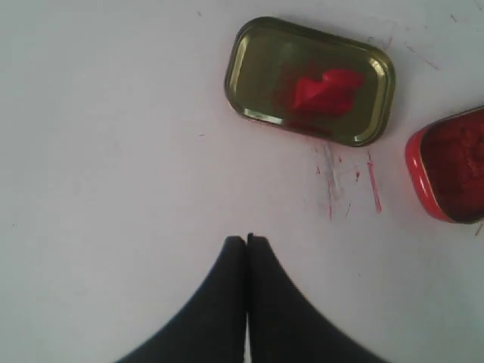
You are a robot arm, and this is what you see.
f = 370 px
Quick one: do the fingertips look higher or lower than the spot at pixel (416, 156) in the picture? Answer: lower
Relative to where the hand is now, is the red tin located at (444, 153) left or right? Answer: right
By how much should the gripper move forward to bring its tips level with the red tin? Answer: 185 millimeters
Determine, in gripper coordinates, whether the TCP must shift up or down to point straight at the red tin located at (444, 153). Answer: down
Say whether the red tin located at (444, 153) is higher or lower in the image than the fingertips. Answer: higher
